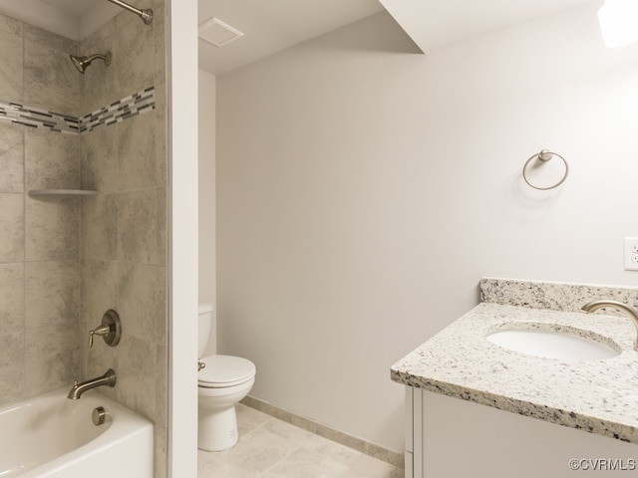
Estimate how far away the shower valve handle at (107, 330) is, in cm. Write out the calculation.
Edges: (110, 308), (110, 347)
Real size ≈ 16.1 cm
Apparent size = 347 - 308 = 39 px
Focal length ≈ 360 px
Depth = focal length × real size / apparent size = 360 × 16.1 / 39 = 148.6 cm
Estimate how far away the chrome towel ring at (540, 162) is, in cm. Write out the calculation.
Edges: (521, 170), (569, 170)
Real size ≈ 19.9 cm
Apparent size = 569 - 521 = 48 px
Depth = focal length × real size / apparent size = 360 × 19.9 / 48 = 149.2 cm
